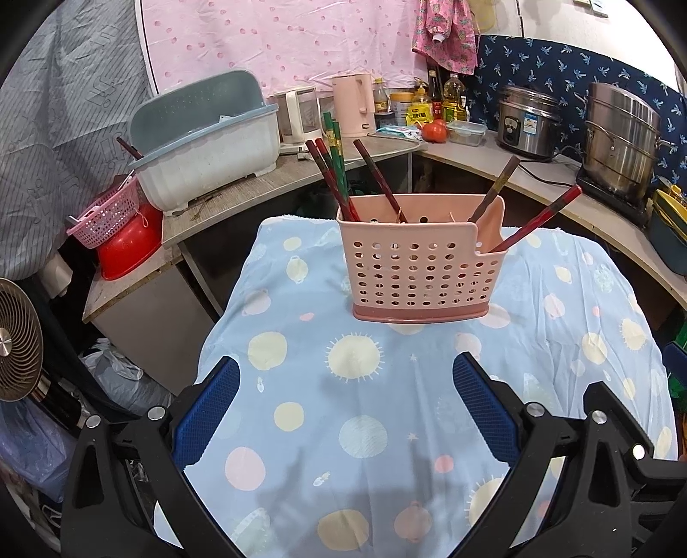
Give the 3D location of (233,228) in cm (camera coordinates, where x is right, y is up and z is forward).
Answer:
(-37.8, 17.0, 83.9)

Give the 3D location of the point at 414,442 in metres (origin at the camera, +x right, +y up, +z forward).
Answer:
(0.069, -0.162, 0.218)

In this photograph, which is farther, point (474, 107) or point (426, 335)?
point (474, 107)

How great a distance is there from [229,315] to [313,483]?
0.255 metres

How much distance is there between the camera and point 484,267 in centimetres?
26.4

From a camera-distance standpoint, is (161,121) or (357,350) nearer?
(357,350)

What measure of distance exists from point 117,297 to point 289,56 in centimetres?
93.0

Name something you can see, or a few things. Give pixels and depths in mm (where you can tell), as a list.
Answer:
- blue cloth-covered table [387,429]: 234 mm
- fan [17,339]
- chopsticks [328,174]: 257 mm
- pink utensil holder [419,262]: 266 mm

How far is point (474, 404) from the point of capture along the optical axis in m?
0.081

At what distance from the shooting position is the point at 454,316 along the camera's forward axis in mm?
319

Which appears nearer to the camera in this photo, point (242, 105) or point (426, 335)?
point (426, 335)

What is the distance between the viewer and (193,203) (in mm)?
591

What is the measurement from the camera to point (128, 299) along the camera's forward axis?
510 mm

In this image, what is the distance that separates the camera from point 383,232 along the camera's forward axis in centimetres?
24.8

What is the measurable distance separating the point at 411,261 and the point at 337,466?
8.73 inches

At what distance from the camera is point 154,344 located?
0.615m

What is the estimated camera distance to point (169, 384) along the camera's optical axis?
723 mm

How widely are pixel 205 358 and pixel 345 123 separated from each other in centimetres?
87.2
